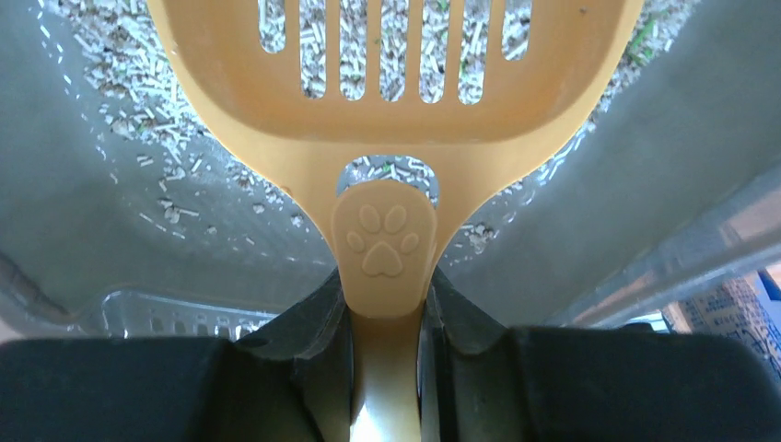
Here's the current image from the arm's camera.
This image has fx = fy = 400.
Which side edge of the image, right or left, would the litter box near (83,212) reach first if pushed sideways along the shortest route out?
Answer:
Left
If the image centre were the origin and the x-axis pointed left, would the litter box near (83,212)'s x value be negative or positive?
Answer:
Positive
